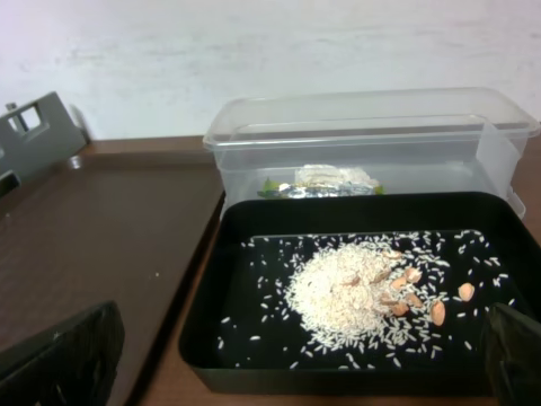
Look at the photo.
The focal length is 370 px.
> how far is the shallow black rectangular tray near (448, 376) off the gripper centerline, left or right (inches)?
3.5 inches right.
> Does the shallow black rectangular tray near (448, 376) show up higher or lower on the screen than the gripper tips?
Lower.
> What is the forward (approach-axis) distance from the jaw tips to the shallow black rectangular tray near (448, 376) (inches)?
3.3 inches.
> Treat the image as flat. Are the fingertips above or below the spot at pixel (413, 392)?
Above.
